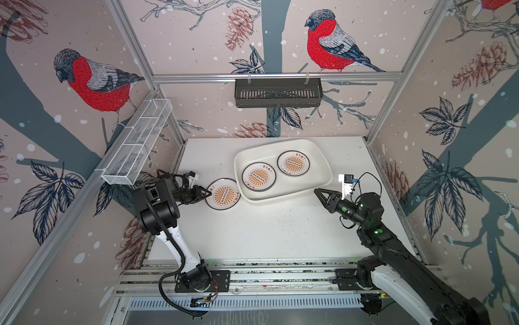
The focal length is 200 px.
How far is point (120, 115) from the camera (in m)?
0.778
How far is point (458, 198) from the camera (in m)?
0.679
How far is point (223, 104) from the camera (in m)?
1.092
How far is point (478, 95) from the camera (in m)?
0.601
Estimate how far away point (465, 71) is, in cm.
64.1
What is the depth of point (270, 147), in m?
1.078
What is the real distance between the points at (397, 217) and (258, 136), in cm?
85.4
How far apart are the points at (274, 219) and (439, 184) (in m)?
0.667
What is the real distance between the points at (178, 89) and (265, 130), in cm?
53.5
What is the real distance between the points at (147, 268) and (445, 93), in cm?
132.9
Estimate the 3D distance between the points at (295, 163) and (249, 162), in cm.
25.9
